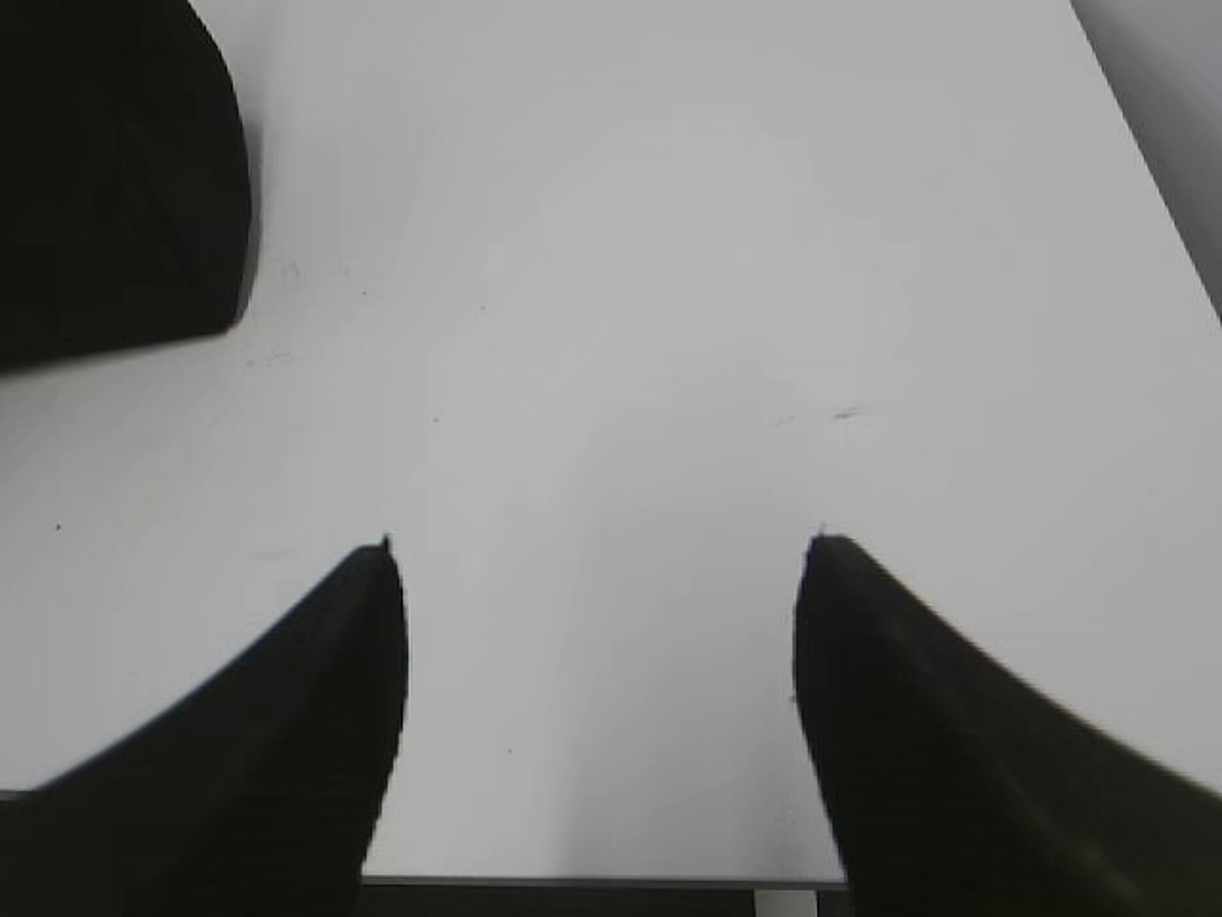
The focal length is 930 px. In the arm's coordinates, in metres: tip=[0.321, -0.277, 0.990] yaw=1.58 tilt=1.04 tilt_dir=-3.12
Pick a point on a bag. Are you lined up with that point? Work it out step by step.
Bag: at (115, 170)
Where the gripper would land if lowered straight down: (614, 904)
Error right in the picture ≈ -0.189 m
Error up in the picture ≈ 0.248 m
Picture right, in the arm's axes = (cos(yaw), sin(yaw)) = (cos(1.58), sin(1.58)) = (-0.009, 1.000)
Picture up, in the arm's axes = (-sin(yaw), cos(yaw)) = (-1.000, -0.009)
Move = error right × picture right + error up × picture up = -0.189 × (-0.009, 1.000) + 0.248 × (-1.000, -0.009) = (-0.246, -0.191) m
New position = tip + move = (0.321, -0.277) + (-0.246, -0.191) = (0.075, -0.468) m
Distance to move = √((-0.246)² + (-0.191)²) = 0.311 m
Lined up (within 0.02 m)? 0.311 ≥ 0.02, so no
